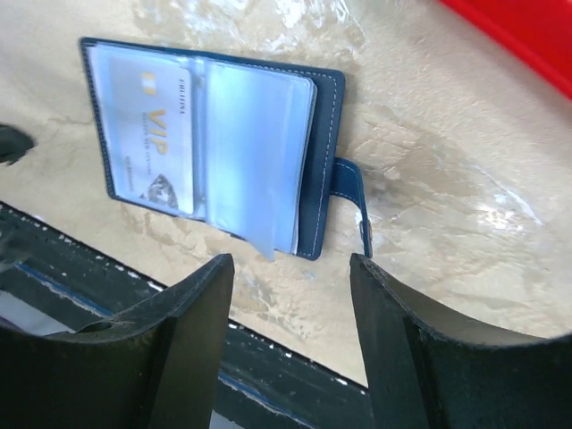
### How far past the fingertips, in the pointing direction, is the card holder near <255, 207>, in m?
0.052m

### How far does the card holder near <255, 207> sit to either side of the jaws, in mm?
left by 20mm

